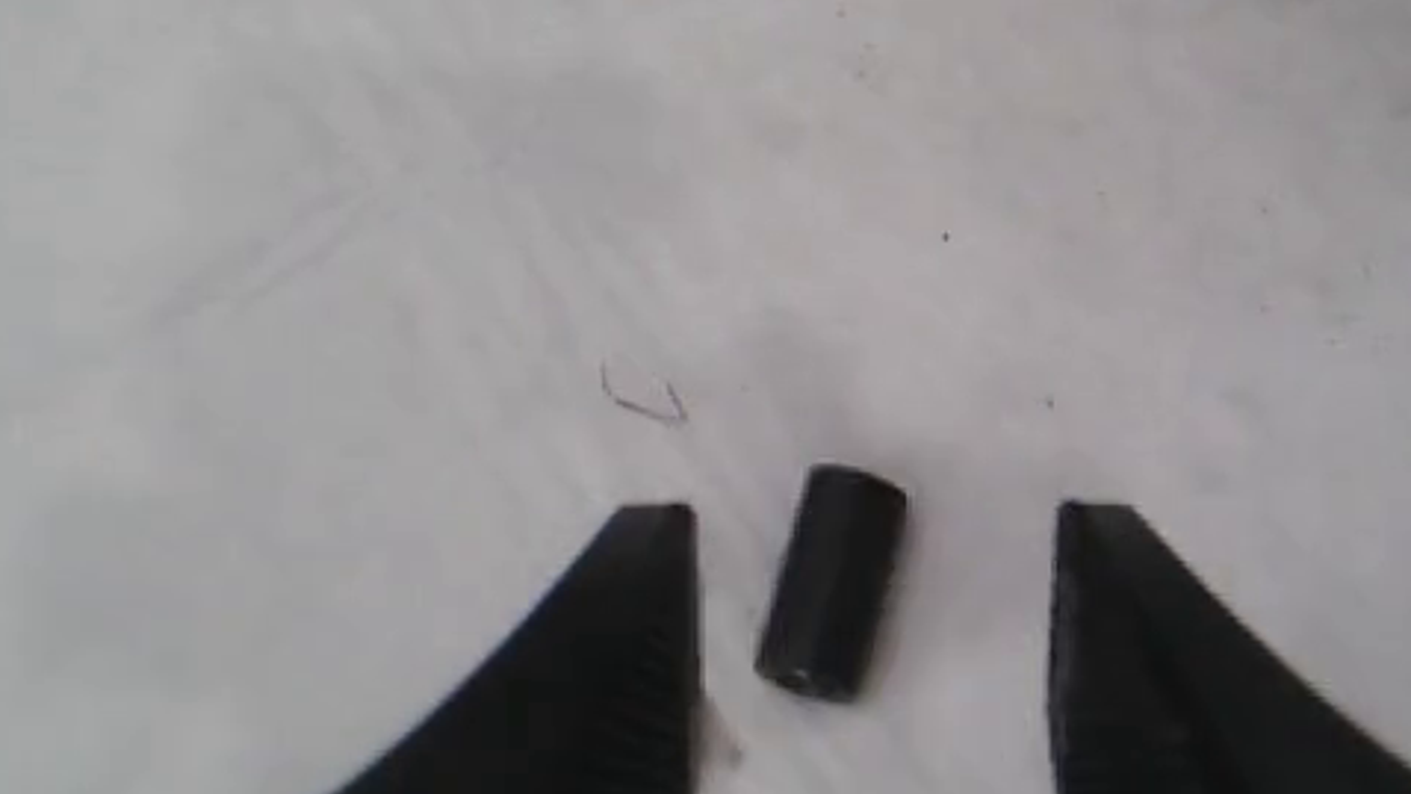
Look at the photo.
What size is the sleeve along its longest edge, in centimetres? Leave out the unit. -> 3.7
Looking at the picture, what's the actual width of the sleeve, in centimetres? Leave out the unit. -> 1.8
